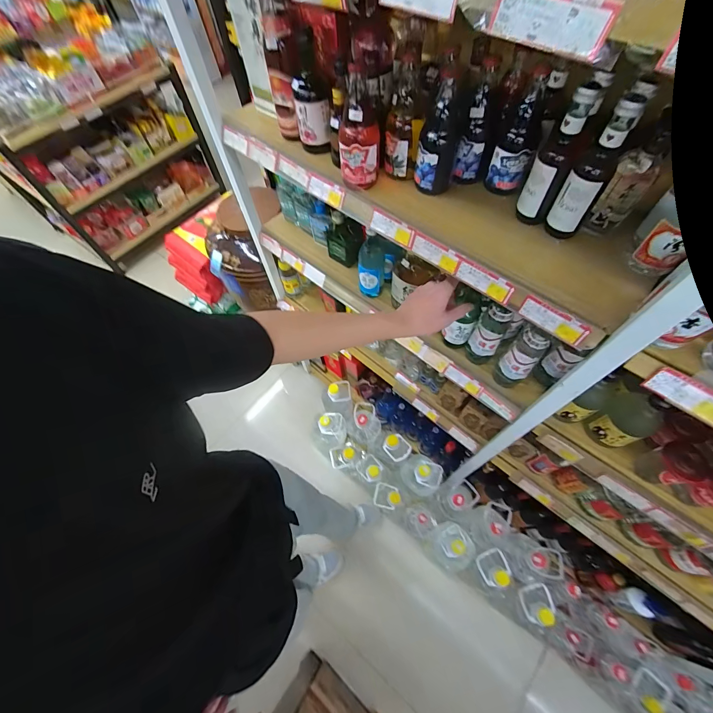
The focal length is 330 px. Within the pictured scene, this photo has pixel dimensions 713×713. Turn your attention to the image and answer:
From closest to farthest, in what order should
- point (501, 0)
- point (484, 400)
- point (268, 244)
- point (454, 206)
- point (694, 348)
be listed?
point (501, 0), point (694, 348), point (454, 206), point (484, 400), point (268, 244)

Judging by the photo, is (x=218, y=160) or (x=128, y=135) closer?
(x=128, y=135)

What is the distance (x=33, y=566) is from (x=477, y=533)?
1289 mm

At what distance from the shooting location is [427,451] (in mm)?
1432

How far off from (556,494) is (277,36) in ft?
3.859

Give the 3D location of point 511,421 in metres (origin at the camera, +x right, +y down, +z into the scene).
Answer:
(0.338, 0.141, 0.725)

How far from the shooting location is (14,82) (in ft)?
5.095

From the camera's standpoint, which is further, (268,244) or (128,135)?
(128,135)

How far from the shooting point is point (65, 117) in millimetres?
1601

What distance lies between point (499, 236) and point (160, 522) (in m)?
0.643

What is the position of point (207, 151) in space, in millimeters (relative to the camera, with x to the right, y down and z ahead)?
(-993, -1363, 2219)

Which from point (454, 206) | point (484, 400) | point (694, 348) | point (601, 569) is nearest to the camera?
point (694, 348)

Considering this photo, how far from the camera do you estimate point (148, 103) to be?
1.939 m

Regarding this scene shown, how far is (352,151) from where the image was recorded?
546 millimetres

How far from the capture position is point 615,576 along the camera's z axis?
3.647 ft

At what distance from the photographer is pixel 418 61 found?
61.4cm

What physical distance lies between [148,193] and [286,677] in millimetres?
2605

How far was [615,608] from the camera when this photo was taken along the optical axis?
1.183m

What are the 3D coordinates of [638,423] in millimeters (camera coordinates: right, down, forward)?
(491, 118, 581)

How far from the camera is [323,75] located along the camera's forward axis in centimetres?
57.8

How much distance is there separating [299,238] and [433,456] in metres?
1.006

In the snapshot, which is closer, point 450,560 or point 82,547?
point 82,547

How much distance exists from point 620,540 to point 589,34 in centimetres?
101.8
